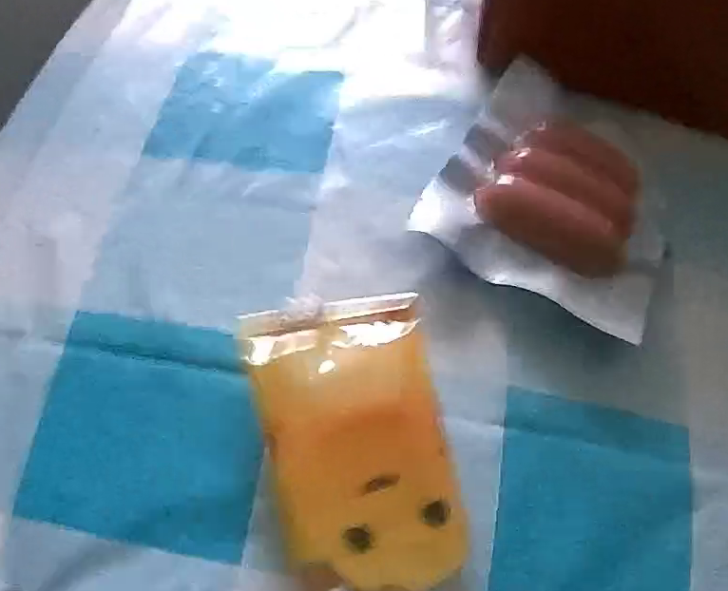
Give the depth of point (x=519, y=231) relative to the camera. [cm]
19.0
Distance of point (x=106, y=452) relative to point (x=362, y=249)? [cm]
8.5
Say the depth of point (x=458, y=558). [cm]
14.0
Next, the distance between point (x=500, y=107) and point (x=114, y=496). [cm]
16.3
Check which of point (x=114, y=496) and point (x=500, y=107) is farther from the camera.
point (x=500, y=107)
